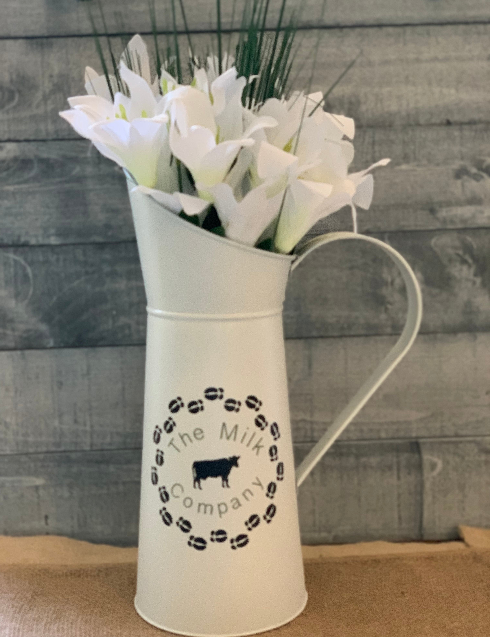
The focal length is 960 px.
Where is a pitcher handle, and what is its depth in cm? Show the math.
Position in the image: (387, 360)
Endpoints: (297, 486), (388, 245)
Span in the image = √((388 − 297)² + (486 − 245)²) = 258 px
Real span ≈ 20.3 cm
Depth = focal length × real span / span in the image = 960 × 20.3 / 258 = 75.5 cm
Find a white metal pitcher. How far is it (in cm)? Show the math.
Position in the image: (225, 430)
Endpoints: (219, 634), (225, 239)
Span in the image = √((225 − 219)² + (634 − 239)²) = 395 px
Real span ≈ 29.1 cm
Depth = focal length × real span / span in the image = 960 × 29.1 / 395 = 70.7 cm
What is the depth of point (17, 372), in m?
0.888
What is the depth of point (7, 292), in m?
0.883
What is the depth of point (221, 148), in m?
0.643
